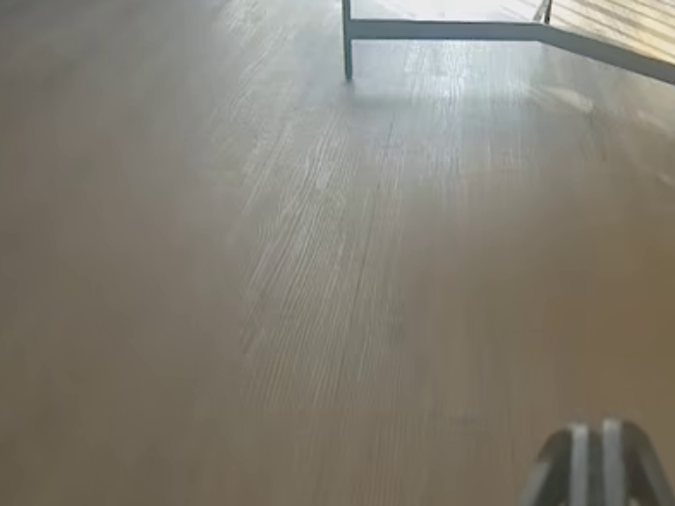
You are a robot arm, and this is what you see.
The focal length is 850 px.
[request] Is the spot at pixel (462, 258) nearer to the point the photo was taken from than the spot at pixel (291, 381)? Format: JSON
[reply] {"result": false}
[request] Is the gap between the camera and the spot at pixel (392, 301) smaller than 240 cm? Format: JSON
[reply] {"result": true}
[request] How far is the spot at pixel (306, 199) from me, looking through this camera in centimetres? Format: JSON
[reply] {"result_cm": 118.4}
[request] Quick one: depth of the spot at pixel (359, 388) in centimetres? Format: JSON
[reply] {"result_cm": 82.7}
[request] Of the two, the spot at pixel (450, 182) and the spot at pixel (363, 477), which one is farther back? Format: JSON
[reply] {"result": "spot at pixel (450, 182)"}
[request] Please compute the straight-line distance between the spot at pixel (306, 199) and the spot at pixel (462, 258). [centimetres] Format: JSON
[reply] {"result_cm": 24.1}
